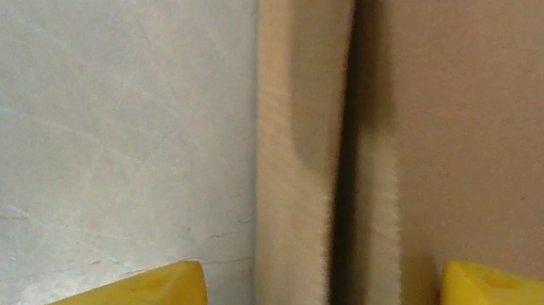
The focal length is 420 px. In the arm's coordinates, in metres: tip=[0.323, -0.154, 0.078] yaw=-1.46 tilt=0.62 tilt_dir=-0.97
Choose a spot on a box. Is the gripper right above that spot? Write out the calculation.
Box: pixel (305, 190)
Spot straight below the gripper: (294, 260)
Offset right in the picture: about 0.005 m
Offset up in the picture: about 0.017 m
Picture right, in the arm's axes = (cos(yaw), sin(yaw)) = (cos(-1.46), sin(-1.46)) = (0.111, -0.994)
Picture up, in the arm's axes = (-sin(yaw), cos(yaw)) = (0.994, 0.111)
Move = offset right * picture right + offset up * picture up = 0.005 * (0.111, -0.994) + 0.017 * (0.994, 0.111) = (0.017, -0.003) m
Goal = tip + move = (0.323, -0.154) + (0.017, -0.003) = (0.340, -0.157) m
Distance to move = sqrt(0.017^2 + (-0.003)^2) = 0.017 m
Lined up (within 0.02 m)? 0.017 < 0.02, so yes
